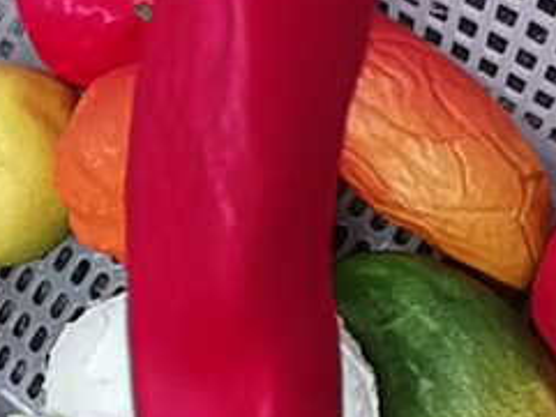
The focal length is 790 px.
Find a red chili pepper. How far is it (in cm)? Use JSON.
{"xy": [254, 51], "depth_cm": 5.8}
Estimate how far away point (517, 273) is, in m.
0.235
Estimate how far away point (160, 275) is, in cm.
6.5
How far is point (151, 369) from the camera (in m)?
0.067
